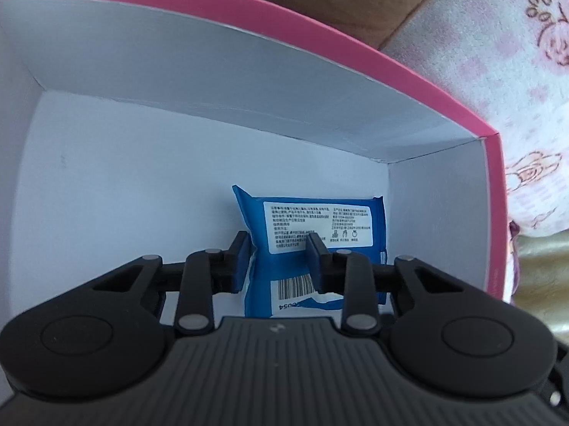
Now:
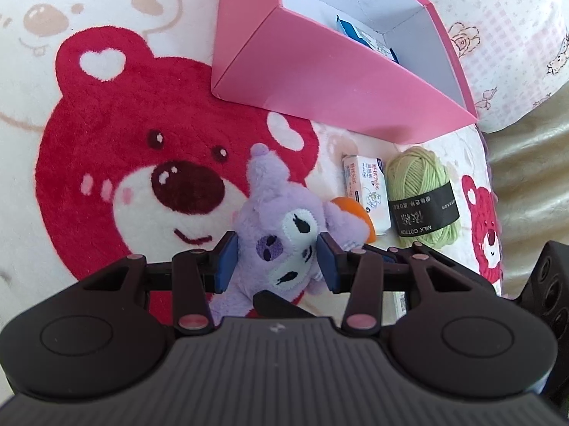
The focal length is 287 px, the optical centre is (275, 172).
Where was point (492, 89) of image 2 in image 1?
[550, 211]
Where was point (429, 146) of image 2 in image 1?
hidden
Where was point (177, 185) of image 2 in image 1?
out of view
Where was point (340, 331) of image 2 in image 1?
on the gripper
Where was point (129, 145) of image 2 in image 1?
out of view
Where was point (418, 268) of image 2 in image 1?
on the gripper
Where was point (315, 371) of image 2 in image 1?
on the gripper
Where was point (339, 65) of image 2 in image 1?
out of view
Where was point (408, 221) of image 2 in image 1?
out of view
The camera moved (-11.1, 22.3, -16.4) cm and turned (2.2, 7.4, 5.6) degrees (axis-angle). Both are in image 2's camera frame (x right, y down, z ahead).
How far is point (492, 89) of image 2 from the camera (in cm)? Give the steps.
Match in image 1: (550, 211)
Lens distortion: too large to triangulate
Estimated depth ≈ 49.7 cm
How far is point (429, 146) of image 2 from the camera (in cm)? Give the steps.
Match in image 1: hidden, so can't triangulate
Estimated depth ≈ 39.6 cm
